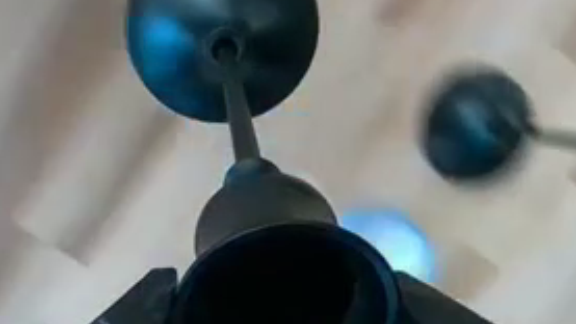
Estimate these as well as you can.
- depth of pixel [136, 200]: 371 mm
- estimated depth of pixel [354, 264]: 99 mm
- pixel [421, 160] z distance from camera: 414 mm
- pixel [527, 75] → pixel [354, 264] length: 359 mm
